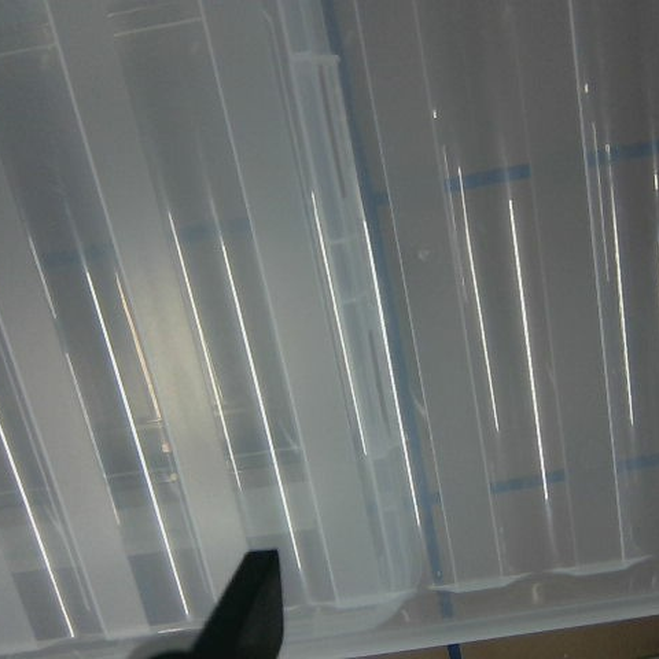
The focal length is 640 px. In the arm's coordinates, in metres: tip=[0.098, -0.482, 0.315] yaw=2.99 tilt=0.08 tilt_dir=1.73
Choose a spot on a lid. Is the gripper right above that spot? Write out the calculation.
Lid: at (426, 298)
Where the gripper would land: (442, 395)
Error right in the picture ~ -0.007 m
Error up in the picture ~ 0.046 m
Picture right, in the arm's axes = (cos(yaw), sin(yaw)) = (cos(2.99), sin(2.99)) = (-0.989, 0.151)
Picture up, in the arm's axes = (-sin(yaw), cos(yaw)) = (-0.151, -0.989)
Move = error right * picture right + error up * picture up = -0.007 * (-0.989, 0.151) + 0.046 * (-0.151, -0.989) = (0.000, -0.047) m
Target = tip + move = (0.098, -0.482) + (0.000, -0.047) = (0.098, -0.529) m
Distance to move = sqrt(0.000**2 + (-0.047)**2) = 0.047 m
Lined up (within 0.02 m)? 0.047 >= 0.02, so no
